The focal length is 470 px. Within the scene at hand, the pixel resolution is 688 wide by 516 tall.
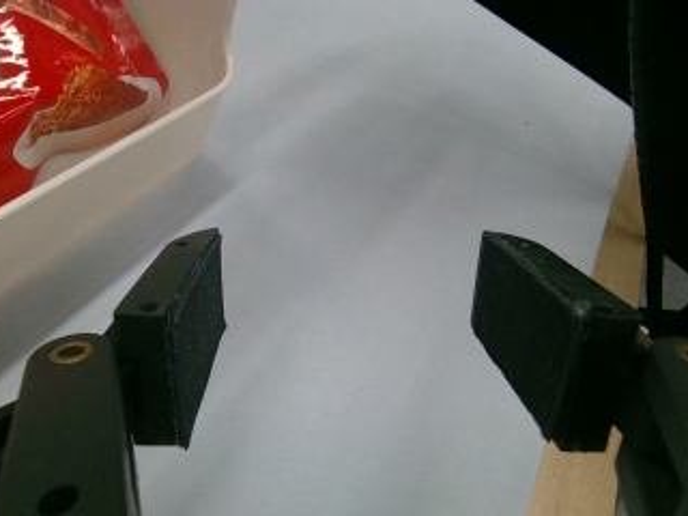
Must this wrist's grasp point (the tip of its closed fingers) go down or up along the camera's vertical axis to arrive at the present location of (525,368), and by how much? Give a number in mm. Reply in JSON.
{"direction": "down", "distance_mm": 18}

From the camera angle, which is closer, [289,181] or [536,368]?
[536,368]

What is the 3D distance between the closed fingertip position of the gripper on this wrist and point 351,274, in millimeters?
109

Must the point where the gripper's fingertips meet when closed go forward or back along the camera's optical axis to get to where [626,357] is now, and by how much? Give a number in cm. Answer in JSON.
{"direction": "back", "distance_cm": 3.7}

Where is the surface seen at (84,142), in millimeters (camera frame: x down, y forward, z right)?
(-48, 184, -107)

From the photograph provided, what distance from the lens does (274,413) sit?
171 mm

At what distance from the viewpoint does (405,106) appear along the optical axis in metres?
0.314

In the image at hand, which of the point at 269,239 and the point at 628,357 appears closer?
the point at 628,357

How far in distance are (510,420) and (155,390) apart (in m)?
0.183

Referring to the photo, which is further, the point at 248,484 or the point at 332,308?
the point at 332,308

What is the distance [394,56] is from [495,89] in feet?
0.286

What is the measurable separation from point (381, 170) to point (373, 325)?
9.9cm

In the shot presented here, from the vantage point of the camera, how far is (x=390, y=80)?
1.058ft

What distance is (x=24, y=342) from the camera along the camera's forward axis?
0.484 feet

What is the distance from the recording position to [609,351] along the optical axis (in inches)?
2.92

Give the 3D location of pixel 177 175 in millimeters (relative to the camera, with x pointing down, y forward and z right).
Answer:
(-38, 210, -77)

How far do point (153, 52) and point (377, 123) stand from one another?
138 millimetres

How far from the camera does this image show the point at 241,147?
23.6 cm

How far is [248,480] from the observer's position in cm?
15.6

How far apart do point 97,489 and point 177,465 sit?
4.66 inches

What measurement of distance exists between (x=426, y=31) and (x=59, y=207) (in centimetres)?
33.4

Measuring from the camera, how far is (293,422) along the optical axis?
0.172 m

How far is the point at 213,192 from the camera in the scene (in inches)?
8.41

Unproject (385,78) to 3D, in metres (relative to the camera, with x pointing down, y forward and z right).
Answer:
(-0.123, 0.322, 0.028)

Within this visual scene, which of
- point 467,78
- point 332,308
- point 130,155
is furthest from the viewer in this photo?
point 467,78

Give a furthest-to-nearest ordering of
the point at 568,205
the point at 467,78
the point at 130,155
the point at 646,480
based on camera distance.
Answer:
the point at 467,78 → the point at 568,205 → the point at 130,155 → the point at 646,480

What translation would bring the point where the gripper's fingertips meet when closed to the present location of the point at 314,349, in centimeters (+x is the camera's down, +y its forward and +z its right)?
(3.6, 8.0, -1.2)
